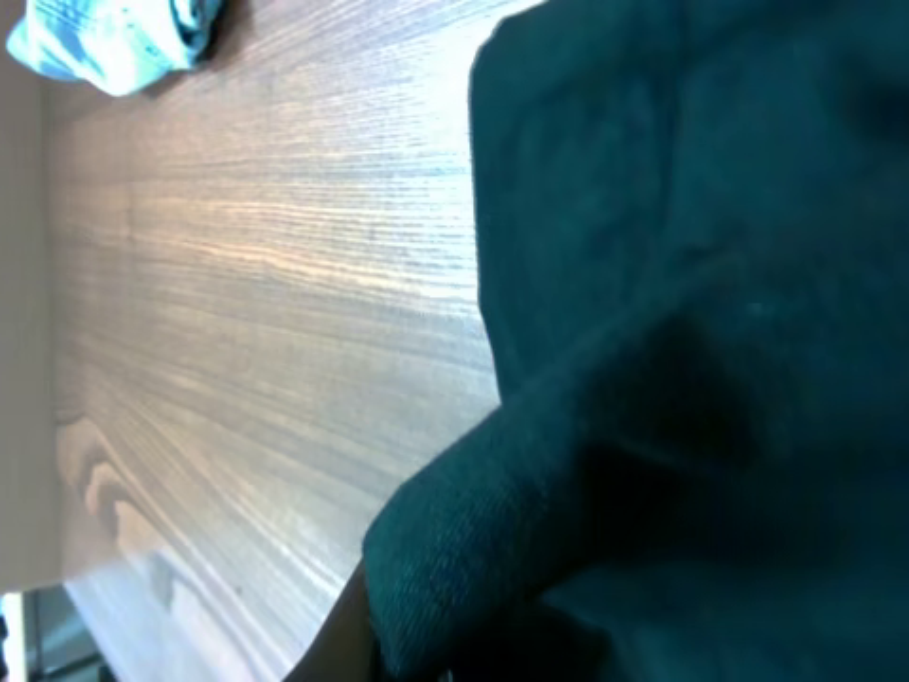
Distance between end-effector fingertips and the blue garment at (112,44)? 402 mm
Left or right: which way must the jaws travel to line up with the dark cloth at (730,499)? right
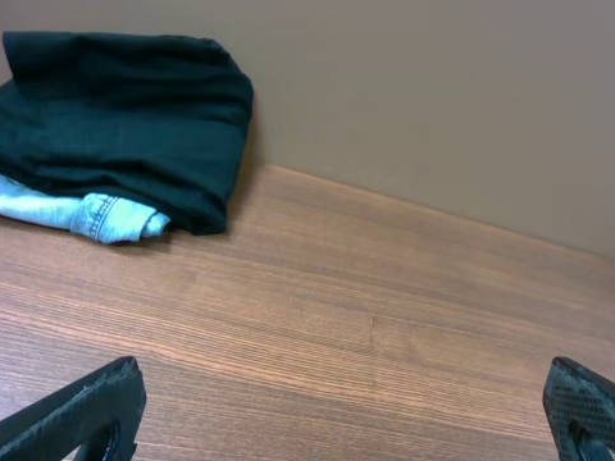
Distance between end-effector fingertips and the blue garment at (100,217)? 336 mm
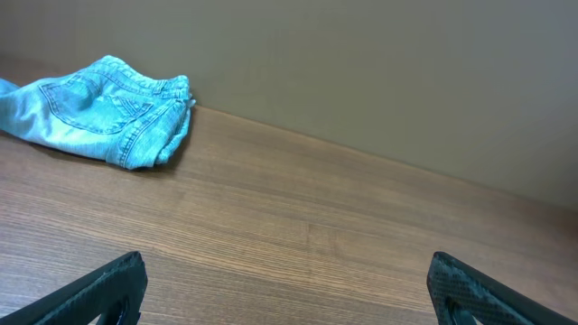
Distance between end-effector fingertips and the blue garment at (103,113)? 434 mm
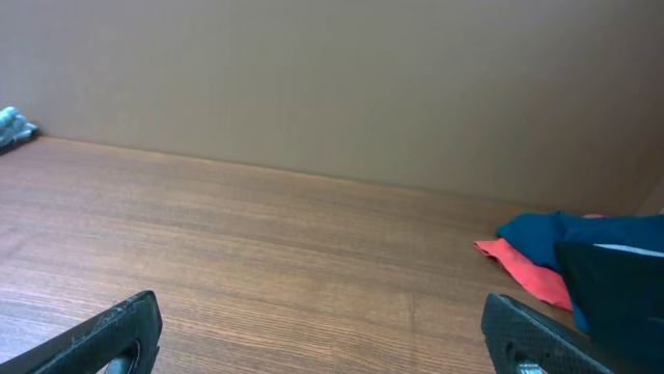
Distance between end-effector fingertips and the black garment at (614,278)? 411 mm
